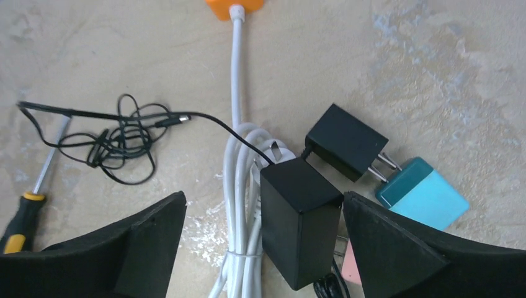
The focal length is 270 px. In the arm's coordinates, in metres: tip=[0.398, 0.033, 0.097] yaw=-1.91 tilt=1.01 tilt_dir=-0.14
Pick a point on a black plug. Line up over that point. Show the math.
Black plug: pixel (301, 217)
Going straight down, the gripper lands at: (266, 200)
Offset right in the image ≈ 0.022 m
Offset up in the image ≈ -0.008 m
Image right, in the arm's axes = (cos(yaw), sin(yaw)) = (cos(-1.91), sin(-1.91)) = (-0.333, -0.943)
Image up, in the arm's axes = (-sin(yaw), cos(yaw)) = (0.943, -0.333)
Move = offset right · image right + offset up · image up = 0.022 · (-0.333, -0.943) + (-0.008) · (0.943, -0.333) = (-0.015, -0.018) m
Target = tip + move = (0.398, 0.033) + (-0.015, -0.018) = (0.383, 0.015) m
Length of the move = √((-0.015)² + (-0.018)²) = 0.023 m
Already lined up (within 0.02 m)? 0.023 ≥ 0.02, so no
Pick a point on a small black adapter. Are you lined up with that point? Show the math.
Small black adapter: pixel (347, 142)
Going straight down, the gripper lands at: (266, 200)
Offset right in the image ≈ 0.045 m
Offset up in the image ≈ 0.040 m
Image right, in the arm's axes = (cos(yaw), sin(yaw)) = (cos(-1.91), sin(-1.91)) = (-0.333, -0.943)
Image up, in the arm's axes = (-sin(yaw), cos(yaw)) = (0.943, -0.333)
Move = offset right · image right + offset up · image up = 0.045 · (-0.333, -0.943) + 0.040 · (0.943, -0.333) = (0.023, -0.056) m
Target = tip + move = (0.398, 0.033) + (0.023, -0.056) = (0.421, -0.023) m
Length of the move = √(0.023² + (-0.056)²) = 0.061 m
Lined up (within 0.02 m)? 0.061 ≥ 0.02, so no
